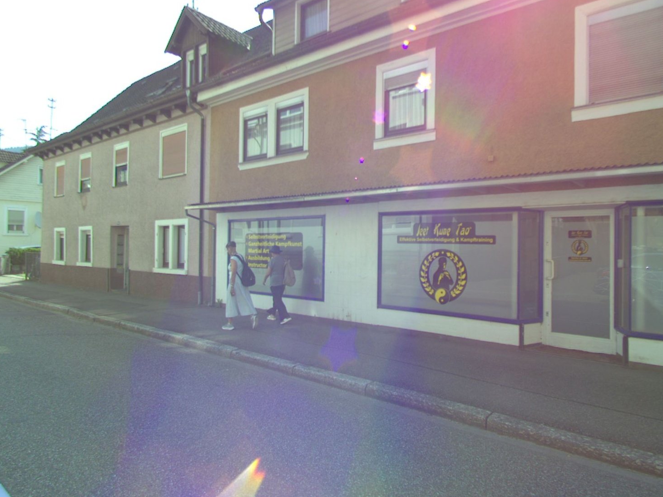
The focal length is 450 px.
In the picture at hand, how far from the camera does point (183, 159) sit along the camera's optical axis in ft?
41.3

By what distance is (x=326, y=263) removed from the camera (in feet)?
29.9

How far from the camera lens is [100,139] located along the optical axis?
51.5 feet

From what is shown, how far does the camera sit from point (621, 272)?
6333 millimetres

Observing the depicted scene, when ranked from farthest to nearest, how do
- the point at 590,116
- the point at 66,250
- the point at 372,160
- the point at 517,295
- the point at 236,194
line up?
the point at 66,250 → the point at 236,194 → the point at 372,160 → the point at 517,295 → the point at 590,116

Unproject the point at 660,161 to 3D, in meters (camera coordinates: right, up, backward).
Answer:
(3.65, 0.94, -5.05)

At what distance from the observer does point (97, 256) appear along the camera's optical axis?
16004mm

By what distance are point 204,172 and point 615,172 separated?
9436 millimetres

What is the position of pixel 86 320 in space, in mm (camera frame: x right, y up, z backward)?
(-5923, -1683, -10918)

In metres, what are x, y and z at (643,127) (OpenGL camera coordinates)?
(3.97, 1.50, -5.79)

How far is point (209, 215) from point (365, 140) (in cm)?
511

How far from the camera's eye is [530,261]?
23.1 ft

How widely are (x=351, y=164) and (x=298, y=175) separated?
4.65ft

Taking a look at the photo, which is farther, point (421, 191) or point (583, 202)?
point (421, 191)

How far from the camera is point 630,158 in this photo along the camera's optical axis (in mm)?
5861

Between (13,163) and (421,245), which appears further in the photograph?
(13,163)

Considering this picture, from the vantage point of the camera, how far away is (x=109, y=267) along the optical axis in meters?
15.4

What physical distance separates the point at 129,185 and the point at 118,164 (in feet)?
4.01

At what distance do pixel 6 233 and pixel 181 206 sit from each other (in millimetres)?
21841

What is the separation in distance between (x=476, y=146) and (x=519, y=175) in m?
1.39

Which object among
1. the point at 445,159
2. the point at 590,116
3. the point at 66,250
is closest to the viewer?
the point at 590,116

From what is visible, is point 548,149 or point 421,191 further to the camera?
point 421,191

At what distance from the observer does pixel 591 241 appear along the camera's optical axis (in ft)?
21.8
